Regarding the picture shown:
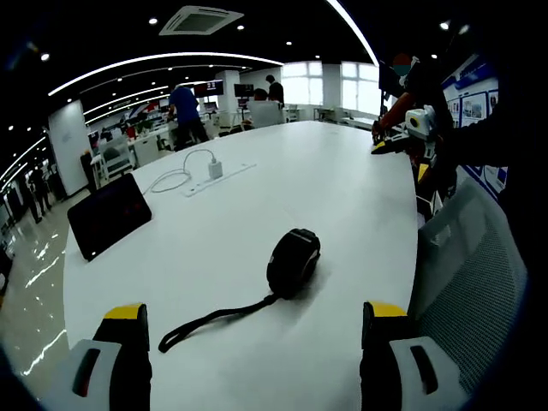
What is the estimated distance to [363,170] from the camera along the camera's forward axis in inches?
23.56

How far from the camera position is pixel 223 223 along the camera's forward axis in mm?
387

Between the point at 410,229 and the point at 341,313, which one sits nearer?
the point at 341,313

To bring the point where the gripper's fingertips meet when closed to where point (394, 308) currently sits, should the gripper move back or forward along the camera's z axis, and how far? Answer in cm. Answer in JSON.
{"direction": "back", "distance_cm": 4.3}

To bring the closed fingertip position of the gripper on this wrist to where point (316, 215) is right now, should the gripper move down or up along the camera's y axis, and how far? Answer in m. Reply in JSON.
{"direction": "up", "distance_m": 0.063}

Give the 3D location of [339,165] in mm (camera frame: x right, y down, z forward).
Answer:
(297, -199, 636)

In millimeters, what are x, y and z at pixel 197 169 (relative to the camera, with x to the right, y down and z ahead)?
(-255, -187, 670)

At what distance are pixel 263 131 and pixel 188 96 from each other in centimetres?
227.7

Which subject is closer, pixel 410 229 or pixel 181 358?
pixel 181 358

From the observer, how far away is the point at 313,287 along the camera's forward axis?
25.2 centimetres

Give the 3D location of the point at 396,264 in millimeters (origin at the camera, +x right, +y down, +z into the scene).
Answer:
(248, 86, 260)

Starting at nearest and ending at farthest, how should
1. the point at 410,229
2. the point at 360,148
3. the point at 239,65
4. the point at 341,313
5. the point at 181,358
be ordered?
the point at 181,358, the point at 341,313, the point at 410,229, the point at 360,148, the point at 239,65

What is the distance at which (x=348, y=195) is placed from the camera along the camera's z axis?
1.487ft

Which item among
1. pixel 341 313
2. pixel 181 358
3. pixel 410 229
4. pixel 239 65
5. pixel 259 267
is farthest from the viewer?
pixel 239 65

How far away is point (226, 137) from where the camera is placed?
116.2 centimetres

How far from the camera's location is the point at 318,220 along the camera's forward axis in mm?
378

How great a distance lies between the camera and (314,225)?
36.5 centimetres

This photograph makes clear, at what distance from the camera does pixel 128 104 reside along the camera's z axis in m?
4.251

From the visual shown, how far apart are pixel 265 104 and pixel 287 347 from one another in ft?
6.205

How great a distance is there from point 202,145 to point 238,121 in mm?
4618

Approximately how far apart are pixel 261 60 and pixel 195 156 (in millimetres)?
5965

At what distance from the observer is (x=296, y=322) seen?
0.689 ft

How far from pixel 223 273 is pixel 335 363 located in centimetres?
21.7

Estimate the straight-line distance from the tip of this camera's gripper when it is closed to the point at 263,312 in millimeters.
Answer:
132

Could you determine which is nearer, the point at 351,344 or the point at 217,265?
the point at 351,344

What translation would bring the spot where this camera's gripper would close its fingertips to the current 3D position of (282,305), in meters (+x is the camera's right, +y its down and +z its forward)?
(0.024, 0.064, 0.118)

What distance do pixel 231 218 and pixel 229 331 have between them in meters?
0.247
